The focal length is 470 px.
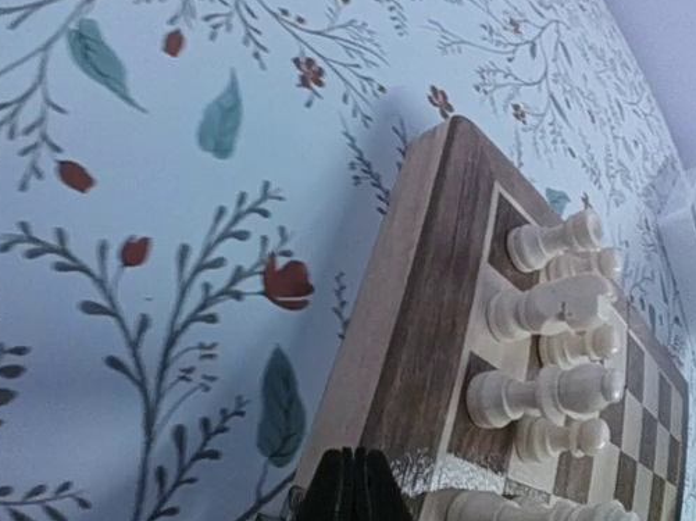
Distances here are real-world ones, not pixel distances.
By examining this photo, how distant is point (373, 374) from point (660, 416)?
21.0cm

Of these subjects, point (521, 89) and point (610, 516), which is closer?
point (610, 516)

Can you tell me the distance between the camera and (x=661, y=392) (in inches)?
8.78

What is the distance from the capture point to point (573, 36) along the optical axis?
377mm

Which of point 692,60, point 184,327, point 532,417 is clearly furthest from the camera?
point 692,60

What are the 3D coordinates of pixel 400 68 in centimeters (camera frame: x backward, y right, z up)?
(-18.6, 2.2, 8.0)

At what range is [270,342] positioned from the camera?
0.400ft

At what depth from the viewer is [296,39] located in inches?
6.06

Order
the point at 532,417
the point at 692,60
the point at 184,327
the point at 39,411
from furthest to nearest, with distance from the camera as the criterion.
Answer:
the point at 692,60
the point at 532,417
the point at 184,327
the point at 39,411

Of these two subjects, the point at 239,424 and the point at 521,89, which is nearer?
the point at 239,424

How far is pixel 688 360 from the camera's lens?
37.3 centimetres

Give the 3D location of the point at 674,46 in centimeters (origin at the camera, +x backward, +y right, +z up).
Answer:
(-57.5, 52.2, 33.2)

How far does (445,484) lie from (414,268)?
0.056m

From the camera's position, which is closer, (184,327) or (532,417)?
(184,327)

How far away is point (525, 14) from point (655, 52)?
1.598 feet

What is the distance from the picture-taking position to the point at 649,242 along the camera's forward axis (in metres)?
0.355

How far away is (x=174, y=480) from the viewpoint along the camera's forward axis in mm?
97

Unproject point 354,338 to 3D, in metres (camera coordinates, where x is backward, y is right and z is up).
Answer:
(-0.121, 0.002, -0.020)

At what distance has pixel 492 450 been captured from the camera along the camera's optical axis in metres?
0.123

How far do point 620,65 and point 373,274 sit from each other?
1.763 feet

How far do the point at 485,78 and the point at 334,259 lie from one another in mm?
152

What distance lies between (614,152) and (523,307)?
0.990 ft

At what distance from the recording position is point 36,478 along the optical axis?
0.079 meters
